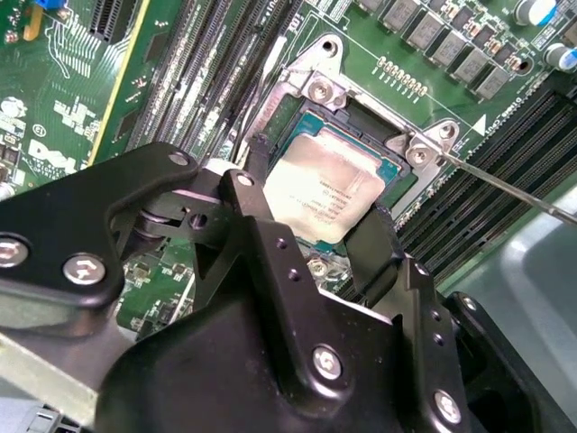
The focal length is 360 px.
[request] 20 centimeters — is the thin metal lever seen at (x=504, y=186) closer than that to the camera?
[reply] Yep.
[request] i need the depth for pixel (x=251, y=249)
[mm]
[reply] In camera coordinates, pixel (x=251, y=249) has a depth of 83 millimeters.
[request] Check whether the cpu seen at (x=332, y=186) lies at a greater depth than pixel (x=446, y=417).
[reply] Yep.
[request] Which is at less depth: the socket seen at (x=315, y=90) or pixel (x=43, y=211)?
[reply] In the depth comparison of the socket seen at (x=315, y=90) and pixel (x=43, y=211), the closer one is pixel (x=43, y=211).
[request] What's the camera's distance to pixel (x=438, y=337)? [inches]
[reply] Pixel (x=438, y=337) has a depth from the camera of 3.4 inches.
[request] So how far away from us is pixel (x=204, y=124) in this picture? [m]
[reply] The camera is separated from pixel (x=204, y=124) by 0.138 meters.
